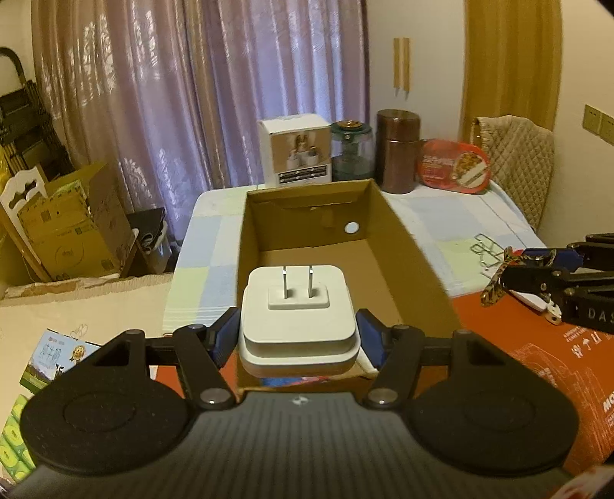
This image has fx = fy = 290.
[request] Estimate the camera's range to the point at (505, 155).
[reply] Maybe 69.4 centimetres.
[request] Distance from camera to the open brown cardboard box at (403, 246): does it exceed 65 centimetres?
[reply] nope
[request] which of the point at (237, 182) and the point at (220, 19) does the camera see from farther away
[reply] That would be the point at (237, 182).
[request] Locate a brown metal canister and estimate the distance from the camera (cm).
[reply] (397, 150), 62.0 centimetres
[request] Give the pixel coordinates of the white carton.
[reply] (294, 152)
